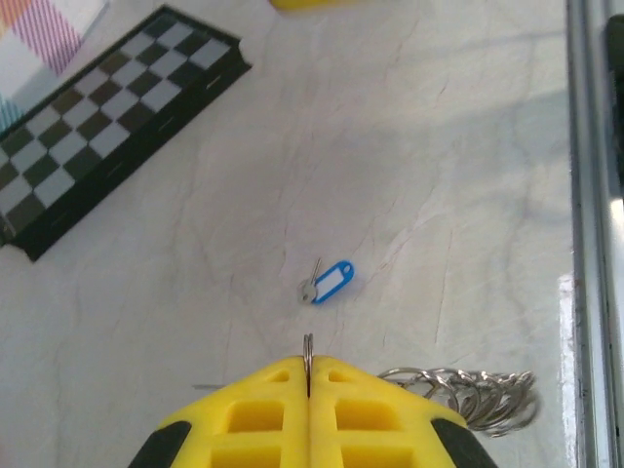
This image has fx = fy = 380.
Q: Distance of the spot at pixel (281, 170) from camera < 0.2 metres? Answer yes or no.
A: No.
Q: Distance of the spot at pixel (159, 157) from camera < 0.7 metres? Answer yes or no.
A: Yes.
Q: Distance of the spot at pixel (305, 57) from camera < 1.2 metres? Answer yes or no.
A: Yes.
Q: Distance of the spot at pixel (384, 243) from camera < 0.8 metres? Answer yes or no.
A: Yes.
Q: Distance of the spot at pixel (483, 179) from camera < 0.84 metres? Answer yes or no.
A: Yes.
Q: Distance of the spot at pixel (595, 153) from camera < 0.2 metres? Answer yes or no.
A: No.
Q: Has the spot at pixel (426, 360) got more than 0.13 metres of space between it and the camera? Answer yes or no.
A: Yes.
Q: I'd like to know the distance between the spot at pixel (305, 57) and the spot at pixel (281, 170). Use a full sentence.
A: The spot at pixel (305, 57) and the spot at pixel (281, 170) sit about 0.178 metres from each other.
